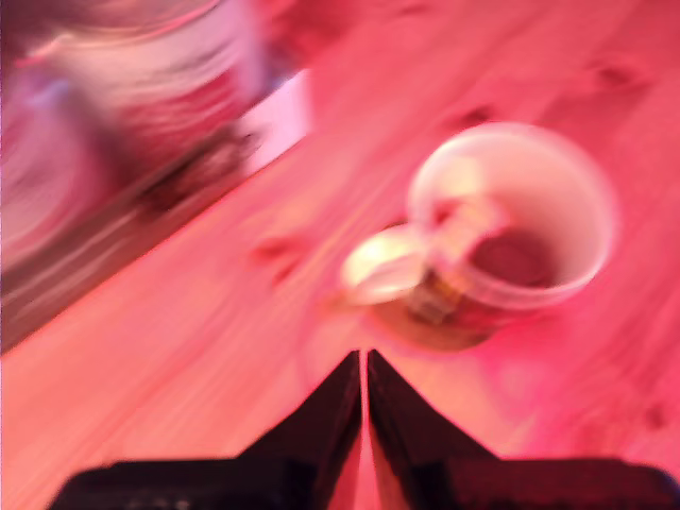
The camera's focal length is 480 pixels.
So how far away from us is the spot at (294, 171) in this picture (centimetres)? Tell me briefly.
Close to 29.1 cm.
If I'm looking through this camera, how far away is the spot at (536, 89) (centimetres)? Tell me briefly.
Roughly 32.6 cm from the viewpoint.
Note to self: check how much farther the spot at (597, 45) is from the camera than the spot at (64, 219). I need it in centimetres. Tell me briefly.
About 13.5 cm further away.
